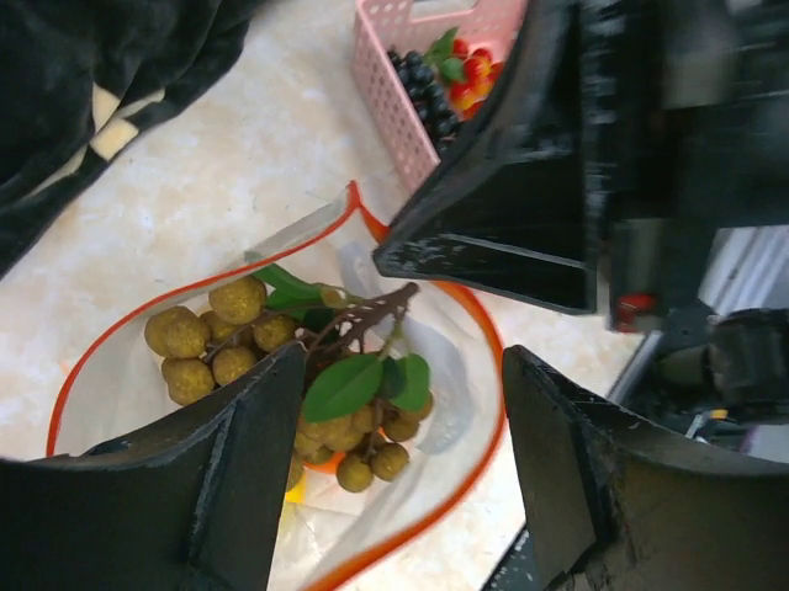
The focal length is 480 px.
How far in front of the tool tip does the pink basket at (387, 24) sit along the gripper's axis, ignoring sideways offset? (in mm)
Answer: 405mm
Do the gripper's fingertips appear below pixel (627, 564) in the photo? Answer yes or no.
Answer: no
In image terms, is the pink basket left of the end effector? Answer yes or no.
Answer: yes
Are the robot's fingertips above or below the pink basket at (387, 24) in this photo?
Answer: below
